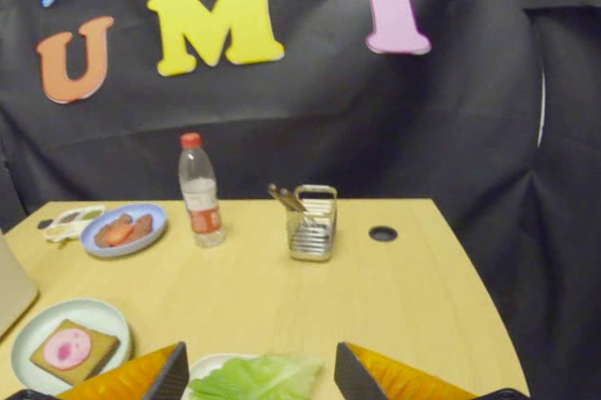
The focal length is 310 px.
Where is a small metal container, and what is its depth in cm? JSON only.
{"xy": [311, 225], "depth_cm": 50.7}
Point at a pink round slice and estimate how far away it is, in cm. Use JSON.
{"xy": [69, 347], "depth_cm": 30.5}
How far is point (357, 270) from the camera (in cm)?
46.7
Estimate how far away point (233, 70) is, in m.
0.710
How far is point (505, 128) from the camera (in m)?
0.629
